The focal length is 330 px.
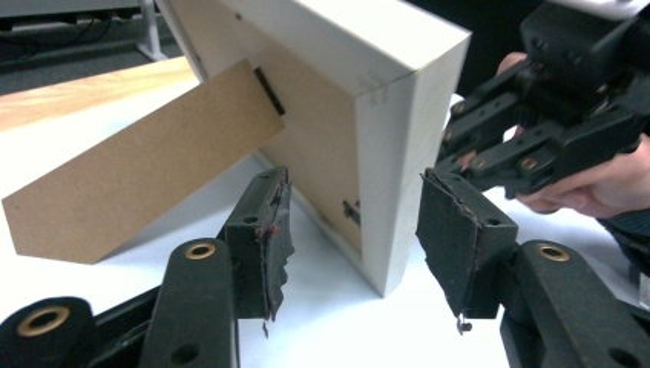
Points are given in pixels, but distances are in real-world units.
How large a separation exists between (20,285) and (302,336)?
17.4 cm

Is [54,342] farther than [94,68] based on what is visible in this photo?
No

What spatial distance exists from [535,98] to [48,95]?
463mm

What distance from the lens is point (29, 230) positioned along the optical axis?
204 mm

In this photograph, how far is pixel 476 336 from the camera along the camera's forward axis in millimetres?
231

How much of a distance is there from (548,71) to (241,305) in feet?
0.605

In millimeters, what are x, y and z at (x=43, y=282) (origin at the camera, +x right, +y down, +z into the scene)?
(-173, 61, 203)

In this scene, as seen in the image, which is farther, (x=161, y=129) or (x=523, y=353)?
(x=161, y=129)

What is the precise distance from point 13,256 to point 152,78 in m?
0.287

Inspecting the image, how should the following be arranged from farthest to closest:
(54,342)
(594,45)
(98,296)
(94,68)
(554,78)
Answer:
1. (94,68)
2. (98,296)
3. (554,78)
4. (594,45)
5. (54,342)

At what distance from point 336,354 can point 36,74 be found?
1.816m

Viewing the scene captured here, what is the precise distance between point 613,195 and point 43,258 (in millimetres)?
357

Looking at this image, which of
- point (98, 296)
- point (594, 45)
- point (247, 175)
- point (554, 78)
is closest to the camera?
point (594, 45)

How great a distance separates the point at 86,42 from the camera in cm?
167.5

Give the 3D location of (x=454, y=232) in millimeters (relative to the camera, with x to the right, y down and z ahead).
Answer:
(32, 12, 83)

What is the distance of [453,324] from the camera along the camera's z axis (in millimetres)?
235

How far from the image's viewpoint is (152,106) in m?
0.357

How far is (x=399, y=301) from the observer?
9.46 inches

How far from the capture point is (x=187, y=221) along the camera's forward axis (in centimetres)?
25.6

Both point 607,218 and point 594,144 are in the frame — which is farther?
point 607,218

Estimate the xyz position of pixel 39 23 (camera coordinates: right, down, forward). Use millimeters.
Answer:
(-1411, -793, 1632)

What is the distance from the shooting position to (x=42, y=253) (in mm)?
211

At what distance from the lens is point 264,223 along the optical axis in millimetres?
76
